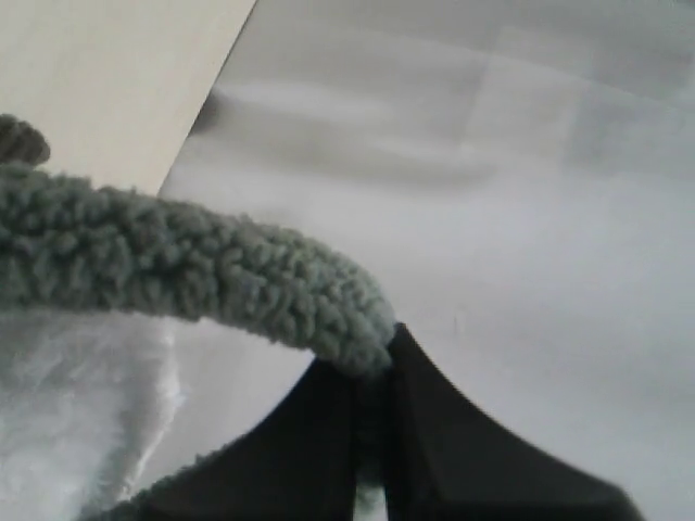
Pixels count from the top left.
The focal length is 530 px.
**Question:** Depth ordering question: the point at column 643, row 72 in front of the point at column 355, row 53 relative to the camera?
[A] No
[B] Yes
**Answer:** B

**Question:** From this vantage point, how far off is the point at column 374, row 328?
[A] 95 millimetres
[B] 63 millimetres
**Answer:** A

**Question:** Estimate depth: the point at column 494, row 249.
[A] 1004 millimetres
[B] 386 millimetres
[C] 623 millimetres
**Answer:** B

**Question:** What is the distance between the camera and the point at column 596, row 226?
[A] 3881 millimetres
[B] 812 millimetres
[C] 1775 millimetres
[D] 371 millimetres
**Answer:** D

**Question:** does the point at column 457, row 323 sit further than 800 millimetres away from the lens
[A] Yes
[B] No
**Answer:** B

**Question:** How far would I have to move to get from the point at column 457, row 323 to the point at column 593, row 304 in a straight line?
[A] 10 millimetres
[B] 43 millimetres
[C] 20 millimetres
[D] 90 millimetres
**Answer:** D

